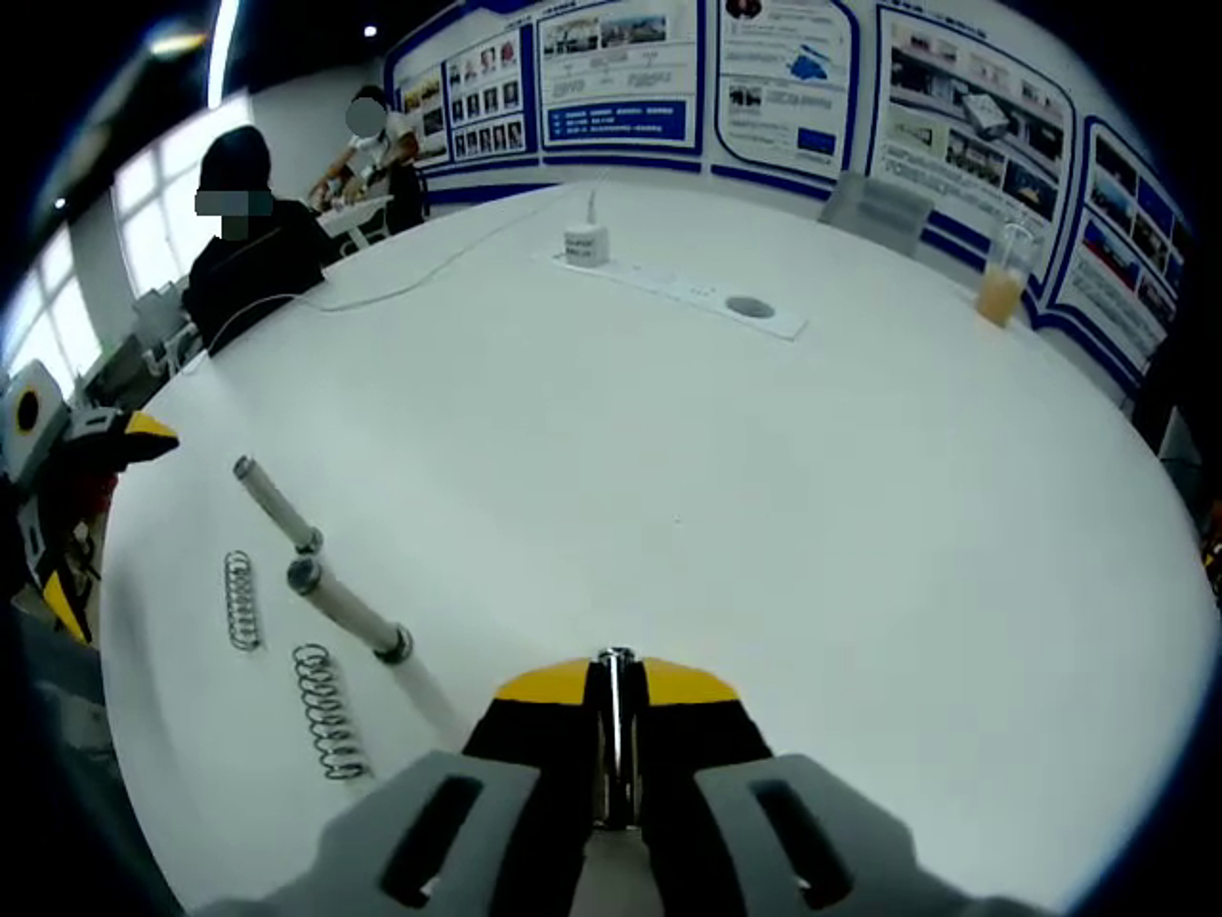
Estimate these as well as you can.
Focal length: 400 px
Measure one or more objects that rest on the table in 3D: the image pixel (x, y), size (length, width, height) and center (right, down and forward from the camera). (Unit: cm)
grey metal cylinder: [390, 642], [1.6, 1.0, 5.8], [-8.0, 5.0, 10.1] cm

